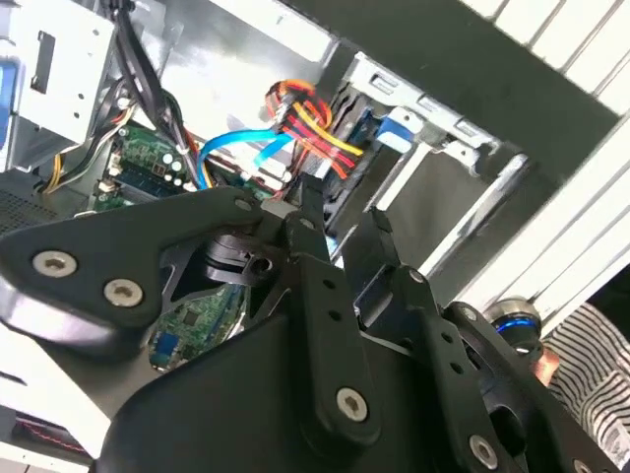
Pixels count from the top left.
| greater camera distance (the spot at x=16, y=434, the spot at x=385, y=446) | spot at x=16, y=434 |
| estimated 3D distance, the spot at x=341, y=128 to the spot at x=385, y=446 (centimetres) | 17.5 |
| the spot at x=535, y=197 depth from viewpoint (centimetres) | 19.6 |
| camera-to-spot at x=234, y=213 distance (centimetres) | 10.6 |
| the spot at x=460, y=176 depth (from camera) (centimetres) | 26.8 |
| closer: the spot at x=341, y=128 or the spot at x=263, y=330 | spot at x=263, y=330 |
